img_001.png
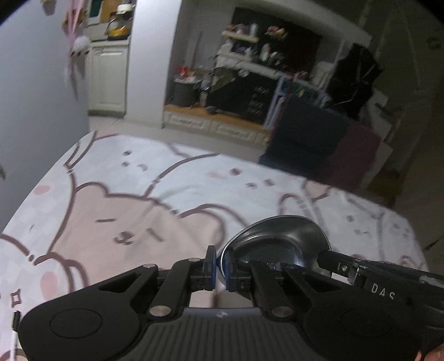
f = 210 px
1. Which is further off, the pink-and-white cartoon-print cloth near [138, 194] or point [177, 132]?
Point [177, 132]
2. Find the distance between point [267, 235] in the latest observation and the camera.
Approximately 21 centimetres
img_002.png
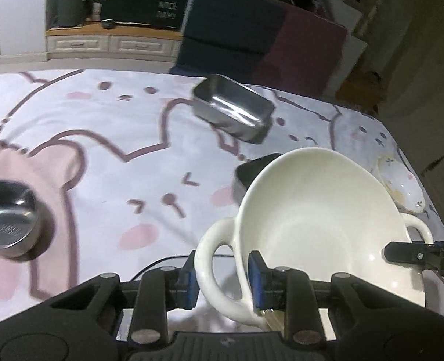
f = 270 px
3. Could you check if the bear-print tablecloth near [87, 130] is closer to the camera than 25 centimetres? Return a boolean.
False
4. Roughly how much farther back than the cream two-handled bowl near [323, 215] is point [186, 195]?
Approximately 15 centimetres
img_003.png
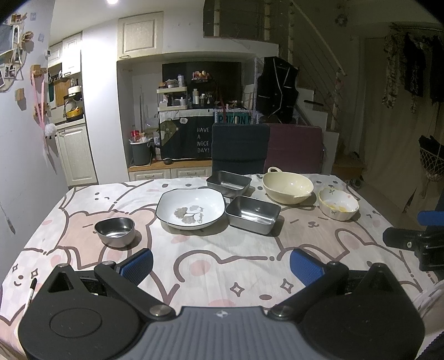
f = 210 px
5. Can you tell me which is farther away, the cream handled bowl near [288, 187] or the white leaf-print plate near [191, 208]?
The cream handled bowl
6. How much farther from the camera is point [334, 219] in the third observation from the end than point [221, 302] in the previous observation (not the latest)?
37 centimetres
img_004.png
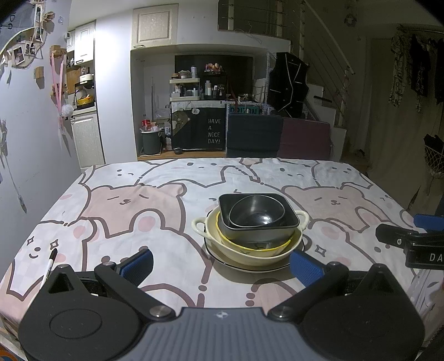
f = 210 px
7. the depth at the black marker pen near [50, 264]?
Approximately 32 centimetres
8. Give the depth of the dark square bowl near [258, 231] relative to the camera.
Approximately 33 centimetres
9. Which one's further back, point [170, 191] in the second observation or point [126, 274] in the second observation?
Point [170, 191] in the second observation
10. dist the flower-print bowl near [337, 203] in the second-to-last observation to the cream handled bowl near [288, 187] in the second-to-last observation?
Approximately 20 centimetres
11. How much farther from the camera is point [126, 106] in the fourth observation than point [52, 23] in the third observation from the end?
38 centimetres
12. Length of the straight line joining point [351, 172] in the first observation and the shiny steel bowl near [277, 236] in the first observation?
Approximately 221 centimetres
